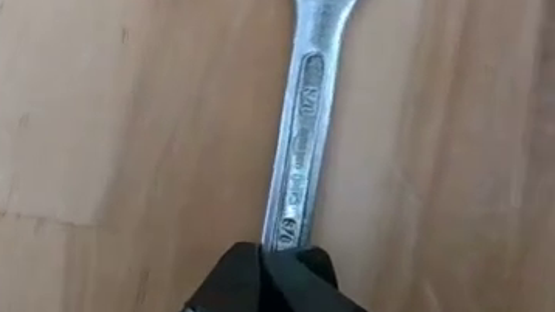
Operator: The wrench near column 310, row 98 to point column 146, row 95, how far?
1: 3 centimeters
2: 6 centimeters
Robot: 1
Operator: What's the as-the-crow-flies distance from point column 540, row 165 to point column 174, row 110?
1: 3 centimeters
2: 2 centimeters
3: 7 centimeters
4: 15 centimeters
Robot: 3
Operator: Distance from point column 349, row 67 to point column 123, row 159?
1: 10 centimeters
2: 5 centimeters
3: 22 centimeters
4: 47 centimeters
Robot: 2
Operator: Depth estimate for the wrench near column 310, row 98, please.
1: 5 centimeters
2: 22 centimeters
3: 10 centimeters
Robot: 3
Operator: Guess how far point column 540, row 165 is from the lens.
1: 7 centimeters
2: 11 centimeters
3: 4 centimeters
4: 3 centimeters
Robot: 2
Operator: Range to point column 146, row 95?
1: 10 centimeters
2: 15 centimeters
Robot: 1
